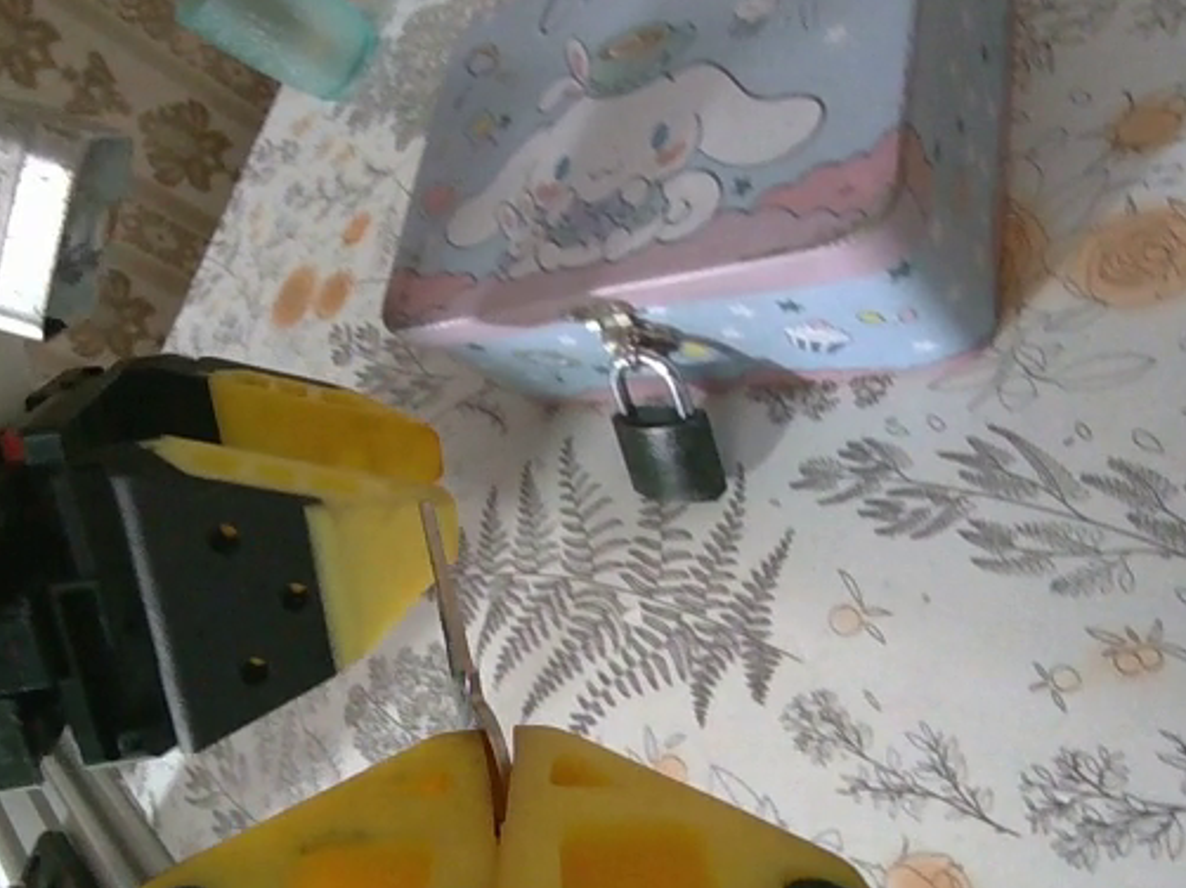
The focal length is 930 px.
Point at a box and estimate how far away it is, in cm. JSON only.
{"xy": [726, 131], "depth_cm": 23.2}
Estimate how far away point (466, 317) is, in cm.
28.2
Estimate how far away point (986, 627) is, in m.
0.220
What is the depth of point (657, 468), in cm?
28.2
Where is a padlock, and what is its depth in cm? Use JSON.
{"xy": [669, 445], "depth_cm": 27.3}
